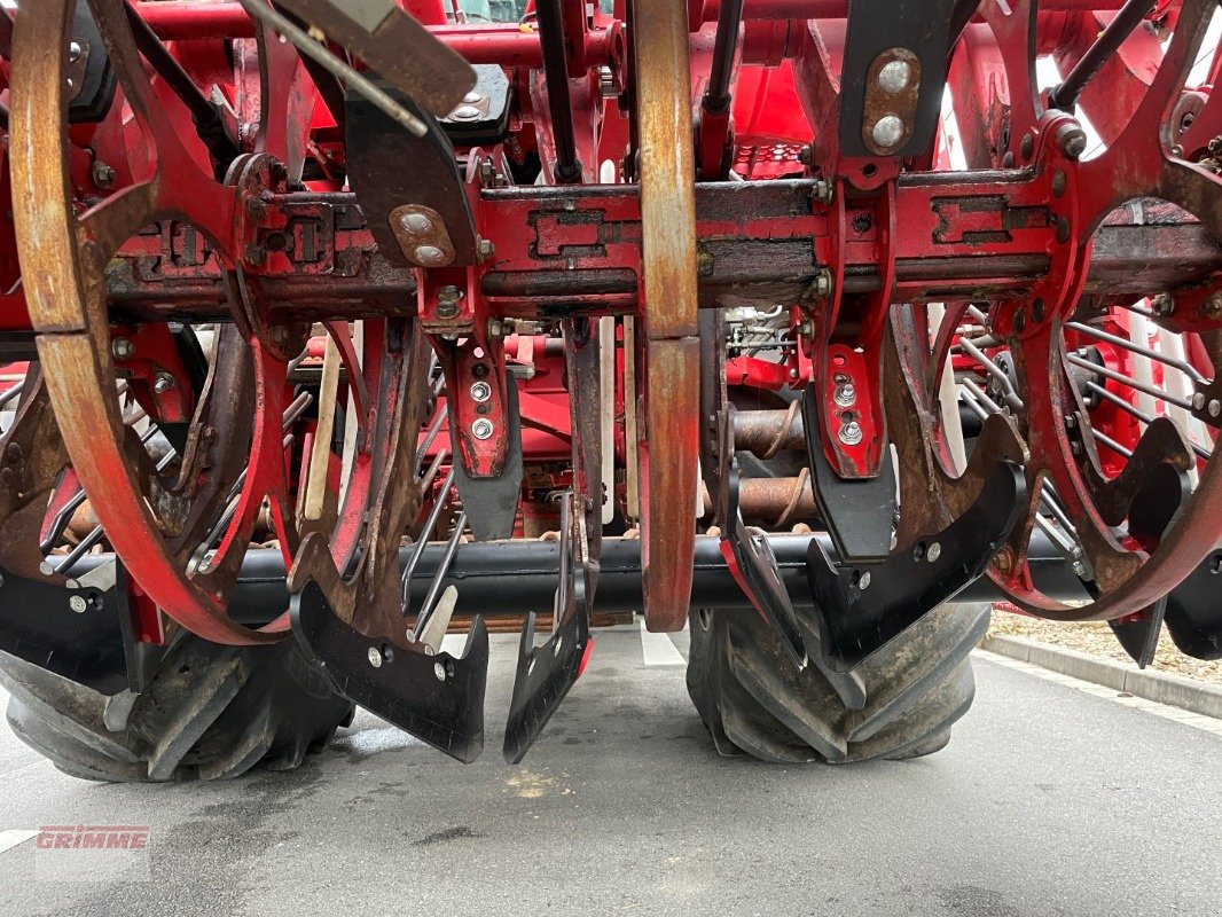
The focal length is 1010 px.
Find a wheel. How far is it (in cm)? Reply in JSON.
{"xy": [824, 702], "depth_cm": 196.6}
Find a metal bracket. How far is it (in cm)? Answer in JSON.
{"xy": [909, 573], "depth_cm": 133.7}
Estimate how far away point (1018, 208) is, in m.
1.297
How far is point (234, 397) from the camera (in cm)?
156.4
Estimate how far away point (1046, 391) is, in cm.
136.1
